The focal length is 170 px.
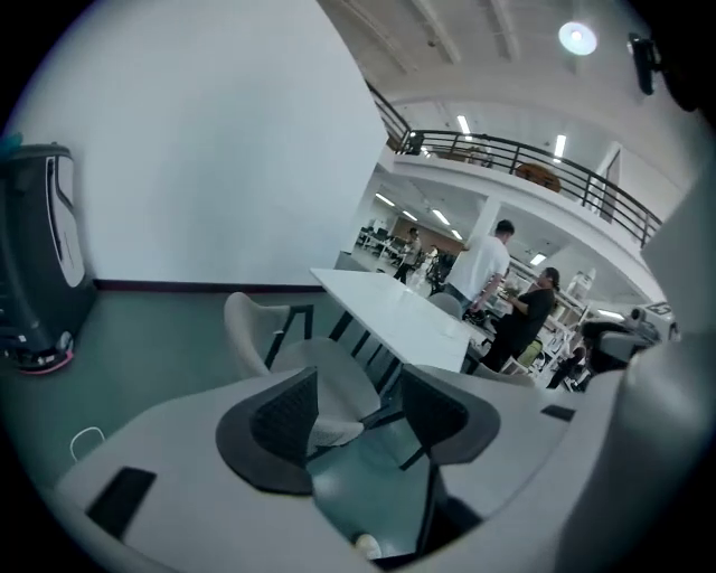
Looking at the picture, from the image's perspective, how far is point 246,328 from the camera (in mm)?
319

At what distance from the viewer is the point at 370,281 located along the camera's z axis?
0.95 metres

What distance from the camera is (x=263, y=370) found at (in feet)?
0.89

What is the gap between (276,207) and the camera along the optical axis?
1286mm

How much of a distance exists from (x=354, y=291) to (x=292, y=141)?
1309 millimetres

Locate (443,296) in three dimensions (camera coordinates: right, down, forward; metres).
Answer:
(0.734, 0.090, 1.387)

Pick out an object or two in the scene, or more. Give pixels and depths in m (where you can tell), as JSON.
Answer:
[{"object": "chair", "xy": [252, 330]}, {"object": "table", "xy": [392, 313], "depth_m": 0.689}]

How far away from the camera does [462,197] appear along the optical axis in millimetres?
3033

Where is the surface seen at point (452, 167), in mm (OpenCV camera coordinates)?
(1672, -2129, 2453)

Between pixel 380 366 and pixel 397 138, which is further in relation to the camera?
pixel 397 138

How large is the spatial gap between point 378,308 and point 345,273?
29.7 centimetres

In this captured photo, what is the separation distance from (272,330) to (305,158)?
1386 mm

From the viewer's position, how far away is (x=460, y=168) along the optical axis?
2357 mm

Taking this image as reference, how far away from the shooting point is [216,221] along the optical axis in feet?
3.37

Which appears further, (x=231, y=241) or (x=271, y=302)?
(x=271, y=302)

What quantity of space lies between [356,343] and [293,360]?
102.8 centimetres

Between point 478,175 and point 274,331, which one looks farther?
point 478,175

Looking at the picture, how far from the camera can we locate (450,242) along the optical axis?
5100mm
